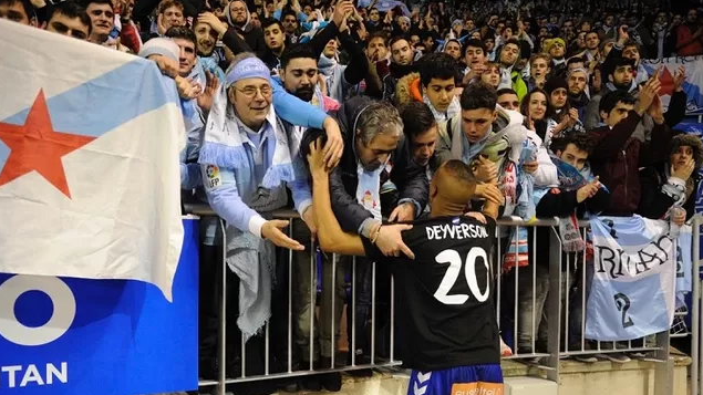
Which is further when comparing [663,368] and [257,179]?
[663,368]

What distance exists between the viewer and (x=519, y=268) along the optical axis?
658 centimetres

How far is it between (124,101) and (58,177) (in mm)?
550

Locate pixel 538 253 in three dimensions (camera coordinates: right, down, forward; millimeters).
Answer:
(1501, 453, 6729)

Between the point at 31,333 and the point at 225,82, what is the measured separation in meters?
1.78

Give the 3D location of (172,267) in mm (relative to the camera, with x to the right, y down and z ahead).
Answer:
(-981, 381, 4586)

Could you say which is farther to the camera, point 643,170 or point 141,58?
point 643,170

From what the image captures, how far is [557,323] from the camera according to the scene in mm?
6612

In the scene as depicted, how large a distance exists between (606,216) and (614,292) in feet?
2.09

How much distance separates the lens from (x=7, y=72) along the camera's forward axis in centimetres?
412

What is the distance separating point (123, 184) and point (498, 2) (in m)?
18.9

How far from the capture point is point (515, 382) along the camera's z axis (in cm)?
651

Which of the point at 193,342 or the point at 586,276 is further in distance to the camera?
the point at 586,276

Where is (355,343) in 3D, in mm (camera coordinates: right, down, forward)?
(30, 1001, 5745)

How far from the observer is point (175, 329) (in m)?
4.82

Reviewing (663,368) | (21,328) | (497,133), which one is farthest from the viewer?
(663,368)

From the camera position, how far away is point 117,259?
177 inches

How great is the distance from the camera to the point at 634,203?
23.6 ft

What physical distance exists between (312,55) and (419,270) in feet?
6.07

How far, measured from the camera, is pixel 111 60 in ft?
14.7

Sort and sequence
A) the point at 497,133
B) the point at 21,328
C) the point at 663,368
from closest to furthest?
1. the point at 21,328
2. the point at 497,133
3. the point at 663,368

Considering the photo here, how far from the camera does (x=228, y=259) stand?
16.4 ft

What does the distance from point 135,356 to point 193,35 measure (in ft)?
9.37
